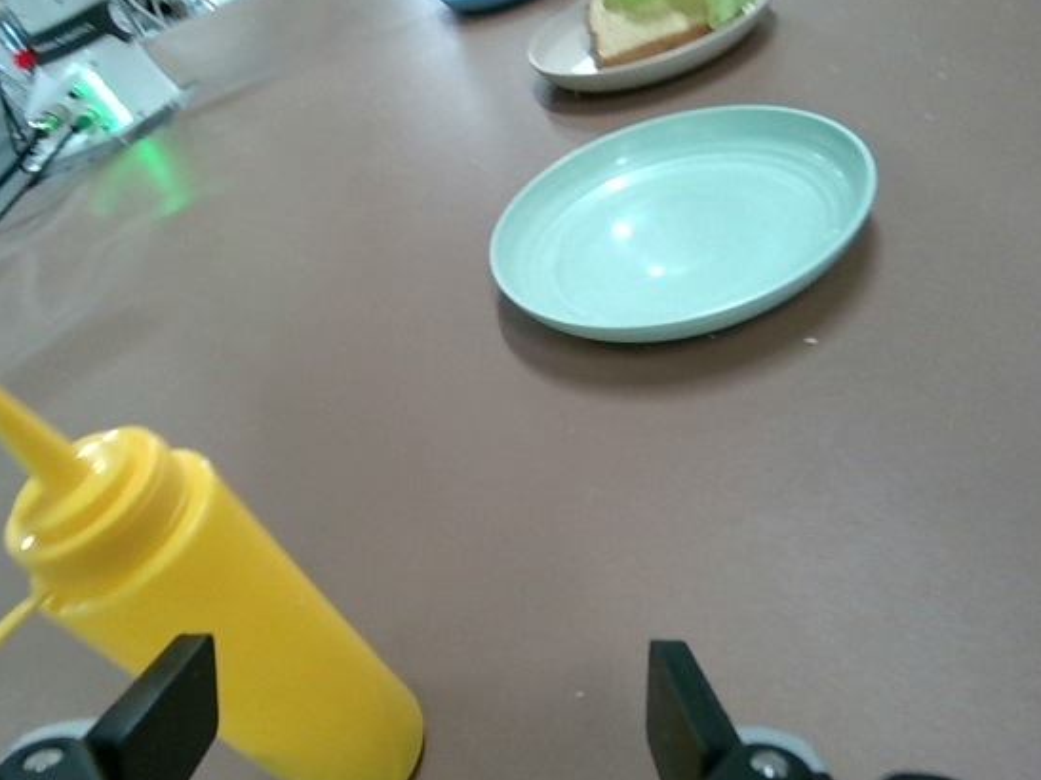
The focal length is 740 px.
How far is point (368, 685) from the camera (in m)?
0.227
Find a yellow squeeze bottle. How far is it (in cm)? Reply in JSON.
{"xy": [137, 546], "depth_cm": 15.5}
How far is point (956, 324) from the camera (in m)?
0.302
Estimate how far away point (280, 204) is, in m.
0.645
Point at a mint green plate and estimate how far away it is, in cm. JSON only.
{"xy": [684, 223], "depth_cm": 40.8}
